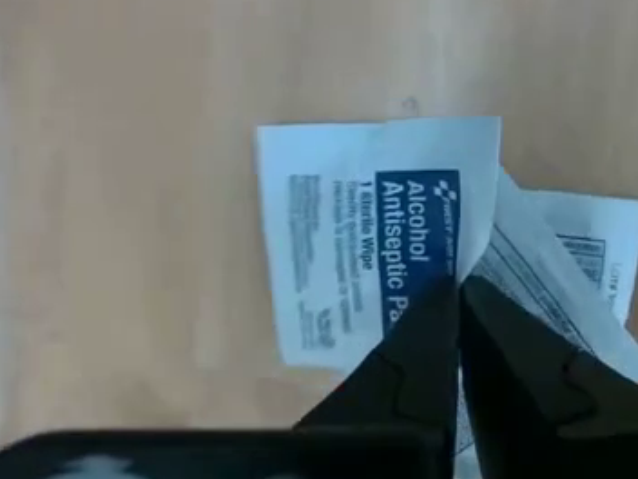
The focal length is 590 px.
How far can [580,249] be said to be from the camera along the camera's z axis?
0.102 metres

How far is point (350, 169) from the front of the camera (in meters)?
0.112

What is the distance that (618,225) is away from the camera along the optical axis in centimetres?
9.9

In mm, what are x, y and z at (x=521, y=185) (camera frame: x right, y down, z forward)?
(37, -10, 104)

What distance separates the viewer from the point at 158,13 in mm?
119

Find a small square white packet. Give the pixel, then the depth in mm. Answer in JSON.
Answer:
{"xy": [377, 269], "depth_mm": 113}

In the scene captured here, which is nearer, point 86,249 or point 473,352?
point 473,352

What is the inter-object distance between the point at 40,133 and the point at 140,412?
0.064 metres

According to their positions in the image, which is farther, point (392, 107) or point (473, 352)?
point (392, 107)

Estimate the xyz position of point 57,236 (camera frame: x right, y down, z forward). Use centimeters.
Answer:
(-5.5, -0.1, 13.7)

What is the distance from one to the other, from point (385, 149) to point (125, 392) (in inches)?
3.13

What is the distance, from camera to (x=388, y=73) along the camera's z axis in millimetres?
108

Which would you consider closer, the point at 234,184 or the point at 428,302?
the point at 428,302

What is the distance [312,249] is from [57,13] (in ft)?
0.232

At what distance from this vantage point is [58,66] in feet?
0.421

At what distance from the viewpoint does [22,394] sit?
5.83 inches

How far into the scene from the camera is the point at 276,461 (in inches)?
1.43

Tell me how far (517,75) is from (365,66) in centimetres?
2.8
